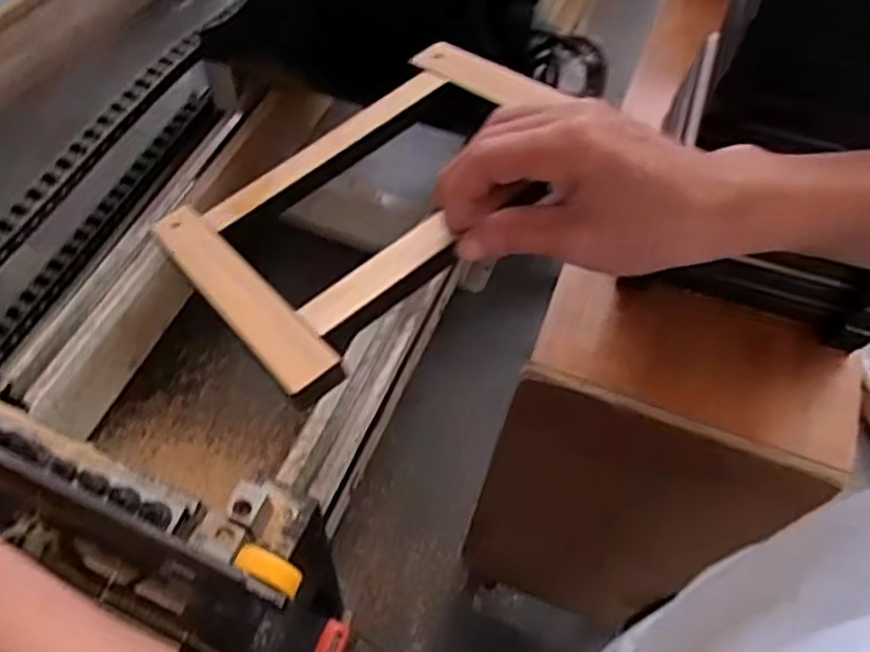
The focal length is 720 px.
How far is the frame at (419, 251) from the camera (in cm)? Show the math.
Opposite edges: (256, 360), (565, 94)
True size ≈ 23.7 cm
Size in the image = √((565 - 256)² + (360 - 94)²) = 408 px
Depth = focal length × true size / size in the image = 720 × 23.7 / 408 = 41.8 cm
